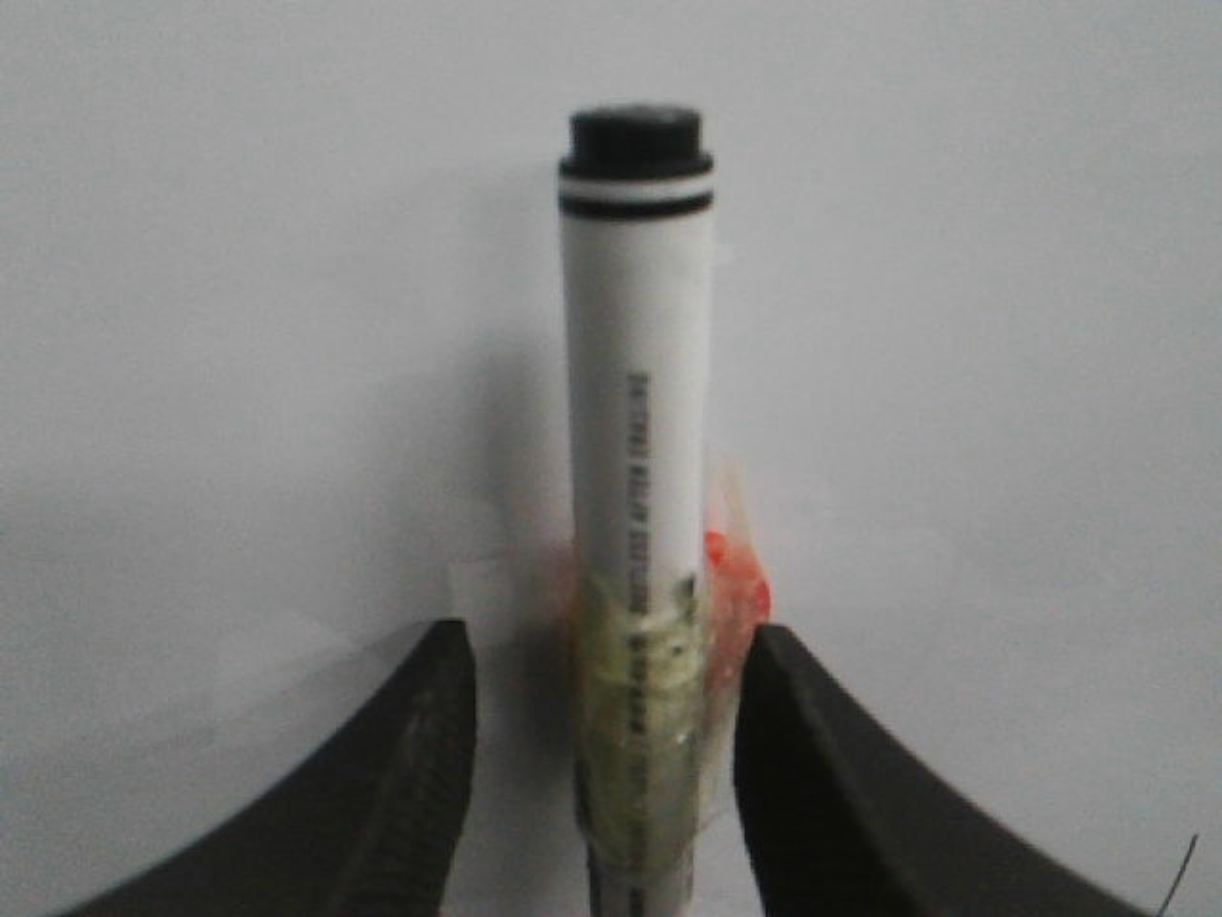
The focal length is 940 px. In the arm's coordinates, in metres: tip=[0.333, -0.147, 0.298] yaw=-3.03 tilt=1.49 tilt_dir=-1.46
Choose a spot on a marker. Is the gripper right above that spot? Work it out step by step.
Marker: at (638, 170)
Where the gripper would land: (608, 688)
Offset right in the picture: about 0.002 m
Offset up in the picture: about 0.000 m
Picture right, in the arm's axes = (cos(yaw), sin(yaw)) = (cos(-3.03), sin(-3.03)) = (-0.994, -0.111)
Picture up, in the arm's axes = (-sin(yaw), cos(yaw)) = (0.111, -0.994)
Move = offset right * picture right + offset up * picture up = 0.002 * (-0.994, -0.111) + 0.000 * (0.111, -0.994) = (-0.002, 0.000) m
Goal = tip + move = (0.333, -0.147) + (-0.002, 0.000) = (0.331, -0.147) m
Length of the move = sqrt((-0.002)^2 + 0.000^2) = 0.002 m
Lined up (within 0.02 m)? 0.002 < 0.02, so yes
